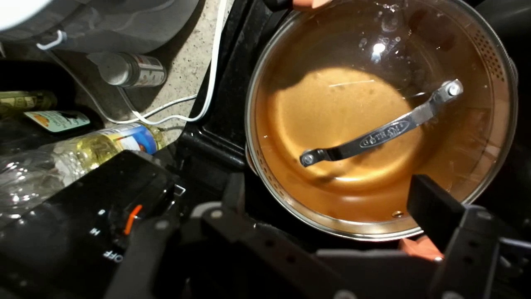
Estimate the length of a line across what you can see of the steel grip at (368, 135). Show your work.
True size ~ 13.5 cm
Edges: (305, 167), (463, 88)
Size in the image = sqrt((463 - 305)**2 + (167 - 88)**2) = 177 px
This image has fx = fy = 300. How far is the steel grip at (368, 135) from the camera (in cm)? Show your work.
Depth = focal length * true size / size in the image = 300 * 13.5 / 177 = 22.9 cm
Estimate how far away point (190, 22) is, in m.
0.457
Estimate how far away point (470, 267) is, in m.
0.082
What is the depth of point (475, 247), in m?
0.090
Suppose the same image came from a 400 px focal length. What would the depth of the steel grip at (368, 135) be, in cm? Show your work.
Depth = focal length * true size / size in the image = 400 * 13.5 / 177 = 30.5 cm
